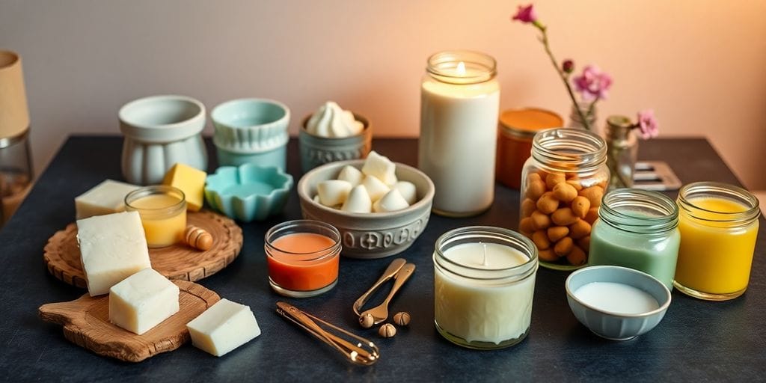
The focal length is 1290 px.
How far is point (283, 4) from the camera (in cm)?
139.0
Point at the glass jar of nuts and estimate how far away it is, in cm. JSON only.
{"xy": [563, 194], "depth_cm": 113.5}
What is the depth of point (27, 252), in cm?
118.9
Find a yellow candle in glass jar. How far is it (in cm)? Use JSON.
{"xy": [715, 241], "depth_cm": 110.5}
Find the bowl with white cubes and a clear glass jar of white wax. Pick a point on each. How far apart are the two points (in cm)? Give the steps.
Bowl with white cubes: pixel (369, 203), depth ≈ 117.5 cm
Clear glass jar of white wax: pixel (484, 286), depth ≈ 103.8 cm
Offset in the image plane ≈ 11.5 cm
Depth offset = 117.5 − 103.8 = 13.7 cm
Distance = √(offset in the image plane² + depth offset²) = √(11.5² + 13.7²) = 17.9 cm
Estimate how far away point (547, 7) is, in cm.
139.3
